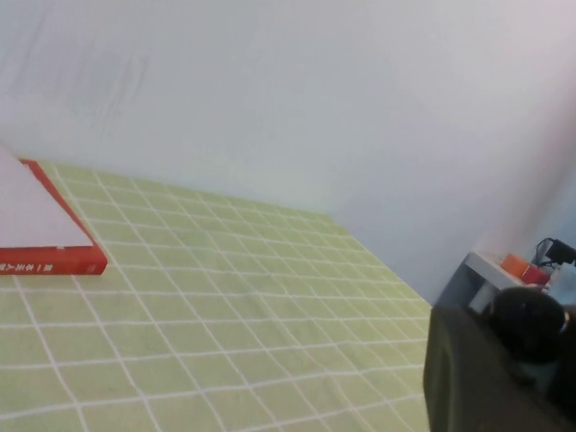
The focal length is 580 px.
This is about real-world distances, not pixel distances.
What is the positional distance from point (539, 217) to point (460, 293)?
0.891 feet

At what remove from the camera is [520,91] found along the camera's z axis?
1.112 m

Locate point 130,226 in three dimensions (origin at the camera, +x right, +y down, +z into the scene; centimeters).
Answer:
(-16.3, 1.1, 60.3)

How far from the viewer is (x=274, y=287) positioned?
632 millimetres

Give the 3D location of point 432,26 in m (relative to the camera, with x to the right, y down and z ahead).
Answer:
(0.219, -0.287, 0.896)

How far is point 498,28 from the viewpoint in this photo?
0.986m

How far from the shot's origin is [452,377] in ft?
0.274

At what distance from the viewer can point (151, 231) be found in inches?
24.11

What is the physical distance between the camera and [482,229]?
1.304 metres

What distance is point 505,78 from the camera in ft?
3.496

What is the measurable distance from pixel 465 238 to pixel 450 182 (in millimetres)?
201

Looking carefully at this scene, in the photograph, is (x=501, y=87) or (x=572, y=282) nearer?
(x=501, y=87)

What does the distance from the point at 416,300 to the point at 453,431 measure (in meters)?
0.768

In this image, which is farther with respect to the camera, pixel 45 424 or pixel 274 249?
pixel 274 249

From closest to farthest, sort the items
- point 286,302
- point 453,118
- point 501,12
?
point 286,302
point 501,12
point 453,118

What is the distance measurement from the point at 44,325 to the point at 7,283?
50 millimetres

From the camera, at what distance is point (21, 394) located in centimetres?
34.5

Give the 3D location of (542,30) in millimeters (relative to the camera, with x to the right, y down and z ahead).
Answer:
(453, -330, 1057)

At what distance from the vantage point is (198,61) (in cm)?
69.8

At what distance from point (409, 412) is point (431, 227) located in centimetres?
68.4

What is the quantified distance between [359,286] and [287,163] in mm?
224

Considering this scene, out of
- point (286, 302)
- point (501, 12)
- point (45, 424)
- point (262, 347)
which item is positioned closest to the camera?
point (45, 424)

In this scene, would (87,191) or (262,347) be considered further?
(87,191)
